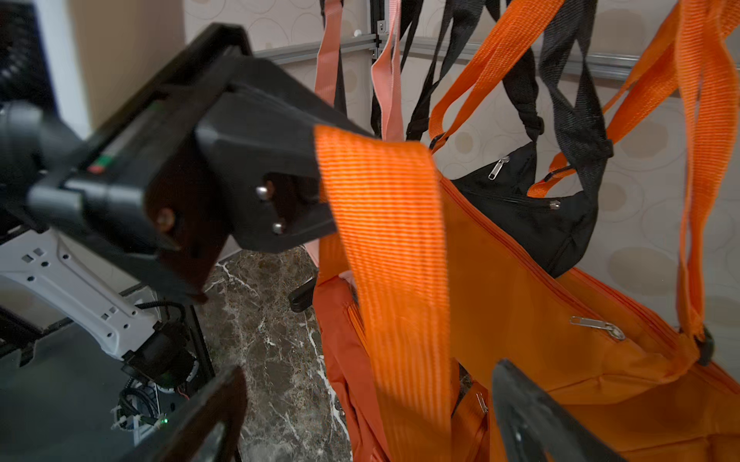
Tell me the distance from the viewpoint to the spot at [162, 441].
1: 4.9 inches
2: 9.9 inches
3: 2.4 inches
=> 3
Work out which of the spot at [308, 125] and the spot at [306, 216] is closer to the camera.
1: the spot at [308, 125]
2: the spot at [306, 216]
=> 1
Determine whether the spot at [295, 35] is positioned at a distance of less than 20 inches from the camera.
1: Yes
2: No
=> 2
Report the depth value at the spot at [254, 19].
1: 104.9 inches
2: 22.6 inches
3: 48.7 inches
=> 2
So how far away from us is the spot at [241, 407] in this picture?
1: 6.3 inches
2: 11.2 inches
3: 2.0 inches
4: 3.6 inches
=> 4
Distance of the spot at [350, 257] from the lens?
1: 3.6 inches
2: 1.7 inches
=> 1
